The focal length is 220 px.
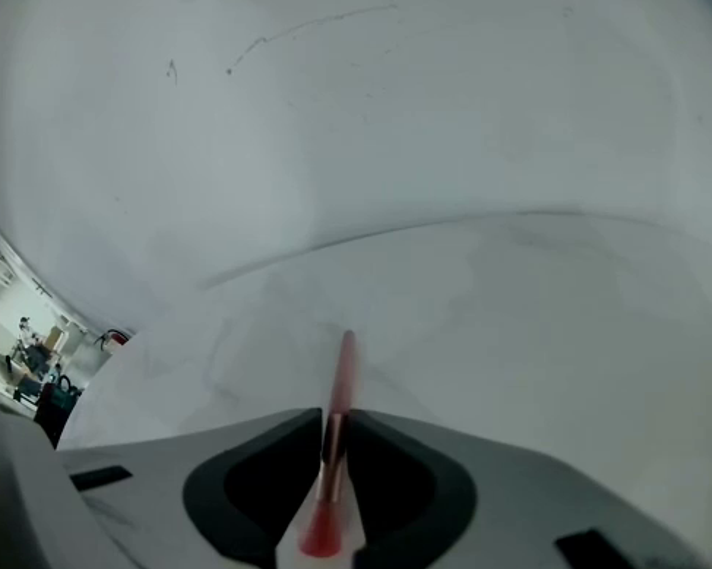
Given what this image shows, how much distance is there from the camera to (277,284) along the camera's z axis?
190 millimetres

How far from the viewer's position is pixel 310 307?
0.160 metres

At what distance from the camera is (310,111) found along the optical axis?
0.480ft

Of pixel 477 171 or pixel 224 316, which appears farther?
pixel 224 316

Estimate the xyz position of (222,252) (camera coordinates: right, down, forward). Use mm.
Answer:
(-171, -43, 254)

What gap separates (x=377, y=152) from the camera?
163 millimetres

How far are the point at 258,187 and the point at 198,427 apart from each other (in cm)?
21.4

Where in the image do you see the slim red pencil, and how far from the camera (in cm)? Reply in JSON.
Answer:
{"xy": [344, 364], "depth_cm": 12.1}

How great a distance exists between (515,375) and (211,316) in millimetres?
241

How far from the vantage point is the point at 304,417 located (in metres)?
0.089

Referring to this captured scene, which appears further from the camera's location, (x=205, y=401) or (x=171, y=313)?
(x=171, y=313)

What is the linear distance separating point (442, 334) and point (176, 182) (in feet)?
0.976

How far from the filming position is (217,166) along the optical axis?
0.590 feet

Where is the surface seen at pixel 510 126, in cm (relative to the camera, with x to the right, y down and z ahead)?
(11.8, -11.9, 13.0)

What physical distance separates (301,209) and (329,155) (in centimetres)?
5.9

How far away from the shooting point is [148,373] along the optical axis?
0.515 ft

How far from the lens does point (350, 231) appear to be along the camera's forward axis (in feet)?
0.700

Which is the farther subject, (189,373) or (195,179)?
(195,179)
